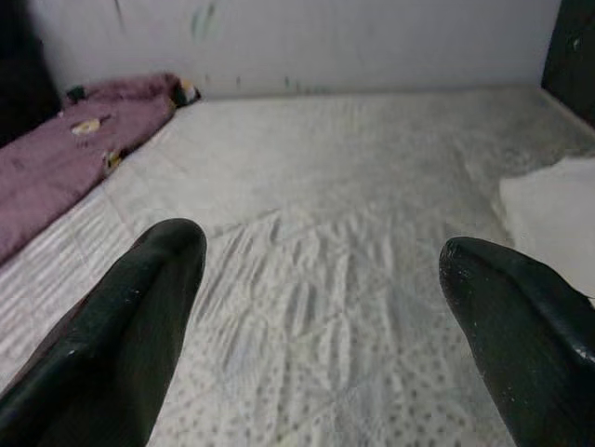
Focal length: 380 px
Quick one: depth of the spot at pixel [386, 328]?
Roughly 51.5 cm.
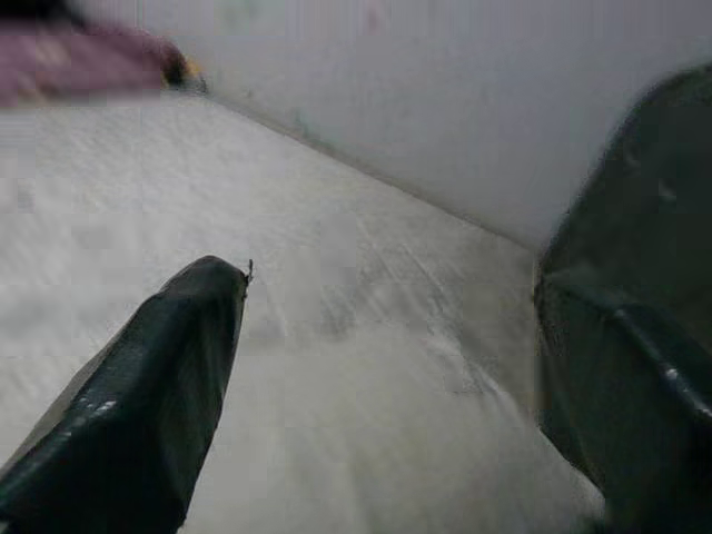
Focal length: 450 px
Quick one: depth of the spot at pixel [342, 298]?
Roughly 79.1 cm.
